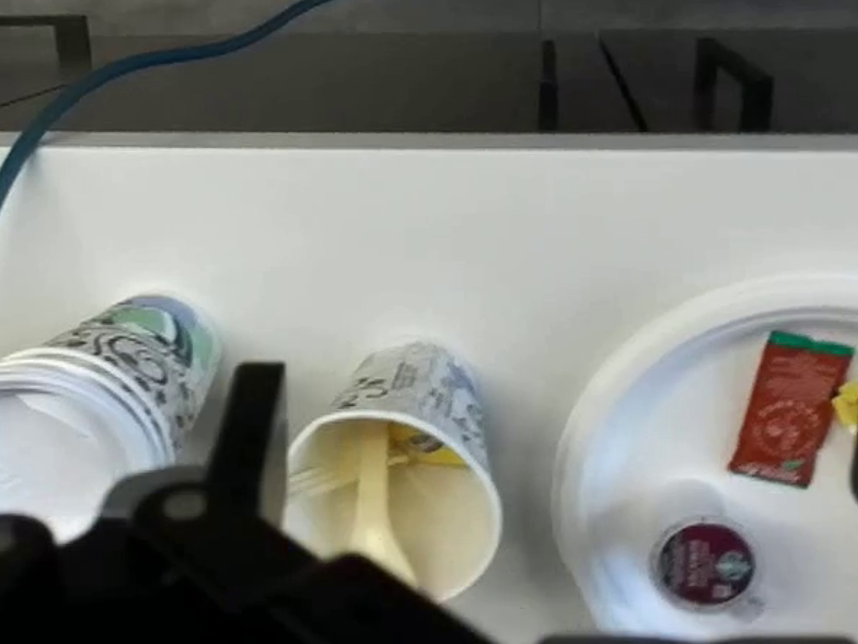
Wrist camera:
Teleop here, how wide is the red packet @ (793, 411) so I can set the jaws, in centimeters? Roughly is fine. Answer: It measures about 4 cm.
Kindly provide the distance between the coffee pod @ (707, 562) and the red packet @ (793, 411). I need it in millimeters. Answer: 78 mm or so.
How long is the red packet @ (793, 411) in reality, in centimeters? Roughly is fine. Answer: Around 7 cm, longest side.
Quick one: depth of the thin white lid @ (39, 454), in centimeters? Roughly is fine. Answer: Its depth is about 40 cm.
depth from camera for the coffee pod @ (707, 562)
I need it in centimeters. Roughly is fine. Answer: Approximately 46 cm.
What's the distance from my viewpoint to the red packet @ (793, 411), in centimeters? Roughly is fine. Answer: Depth: 47 cm.
